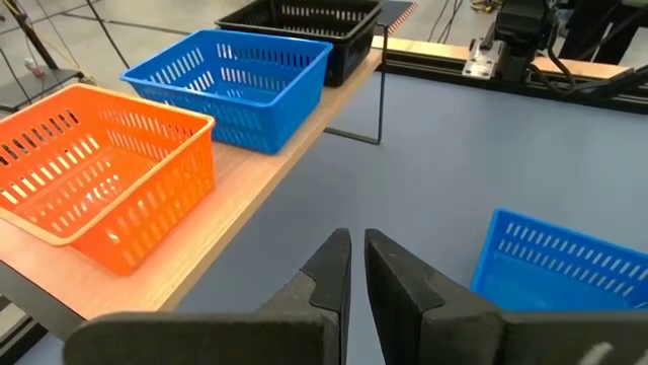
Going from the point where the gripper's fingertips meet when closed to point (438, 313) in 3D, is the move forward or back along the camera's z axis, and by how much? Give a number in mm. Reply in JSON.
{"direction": "back", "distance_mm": 55}

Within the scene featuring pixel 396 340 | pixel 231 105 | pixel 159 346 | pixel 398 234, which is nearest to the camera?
pixel 159 346

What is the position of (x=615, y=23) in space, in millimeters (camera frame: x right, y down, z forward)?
(676, -379, 760)

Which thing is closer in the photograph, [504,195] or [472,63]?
[504,195]

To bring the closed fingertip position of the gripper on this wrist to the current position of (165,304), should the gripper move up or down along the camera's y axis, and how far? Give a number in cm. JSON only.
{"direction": "down", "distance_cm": 5.1}

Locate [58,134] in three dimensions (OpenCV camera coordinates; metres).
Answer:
(-0.216, -0.041, 0.260)

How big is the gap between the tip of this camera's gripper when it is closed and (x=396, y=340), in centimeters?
4.1

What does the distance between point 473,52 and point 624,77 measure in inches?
10.00

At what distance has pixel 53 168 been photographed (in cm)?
26.3

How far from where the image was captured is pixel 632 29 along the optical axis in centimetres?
74.1

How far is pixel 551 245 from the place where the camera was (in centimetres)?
32.7

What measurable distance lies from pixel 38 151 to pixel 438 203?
1.345ft

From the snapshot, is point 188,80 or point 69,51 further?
point 69,51

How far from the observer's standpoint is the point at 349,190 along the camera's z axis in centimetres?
45.0

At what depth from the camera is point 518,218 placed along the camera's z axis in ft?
1.074

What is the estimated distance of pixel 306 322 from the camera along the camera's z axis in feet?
0.112

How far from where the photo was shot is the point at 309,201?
0.439 metres

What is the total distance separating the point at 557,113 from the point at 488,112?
0.112m

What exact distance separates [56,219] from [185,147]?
0.137 m

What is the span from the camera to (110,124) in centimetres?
27.6

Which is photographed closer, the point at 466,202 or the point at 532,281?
the point at 532,281

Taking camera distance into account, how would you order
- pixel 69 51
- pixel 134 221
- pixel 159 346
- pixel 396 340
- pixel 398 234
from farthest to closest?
pixel 69 51 > pixel 398 234 > pixel 134 221 > pixel 396 340 > pixel 159 346

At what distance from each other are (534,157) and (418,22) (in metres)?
2.956

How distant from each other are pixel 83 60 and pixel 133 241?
357.9 cm

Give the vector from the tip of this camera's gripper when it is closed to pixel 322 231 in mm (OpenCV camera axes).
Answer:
(-15, 37, 294)

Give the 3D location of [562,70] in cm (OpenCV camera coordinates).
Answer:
(42.2, -20.6, 58.0)

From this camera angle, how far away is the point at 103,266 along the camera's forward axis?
0.633 feet
